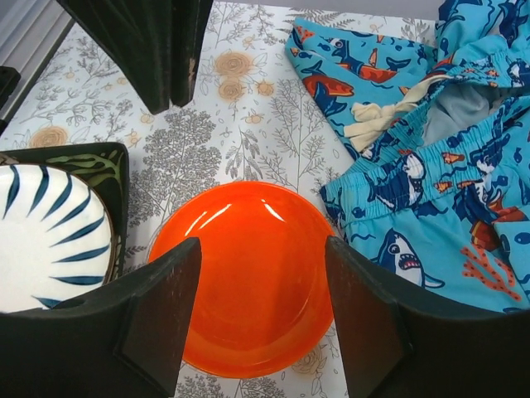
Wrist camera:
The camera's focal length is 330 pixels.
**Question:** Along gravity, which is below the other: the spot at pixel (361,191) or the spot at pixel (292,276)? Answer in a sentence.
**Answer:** The spot at pixel (292,276) is lower.

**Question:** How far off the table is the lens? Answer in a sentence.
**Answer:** It's 0.273 metres up.

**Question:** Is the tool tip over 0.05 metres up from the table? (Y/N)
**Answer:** Y

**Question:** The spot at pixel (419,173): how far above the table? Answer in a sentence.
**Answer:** Its height is 0.053 metres.

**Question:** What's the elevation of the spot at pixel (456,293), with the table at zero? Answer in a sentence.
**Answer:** Its height is 0.037 metres.

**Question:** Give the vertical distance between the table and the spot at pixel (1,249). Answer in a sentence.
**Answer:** It's 0.022 metres up.

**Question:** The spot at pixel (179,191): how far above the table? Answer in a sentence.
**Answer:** Its height is 0.000 metres.

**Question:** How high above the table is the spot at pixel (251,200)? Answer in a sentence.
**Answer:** It's 0.018 metres up.

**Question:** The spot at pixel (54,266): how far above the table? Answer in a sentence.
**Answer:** It's 0.022 metres up.

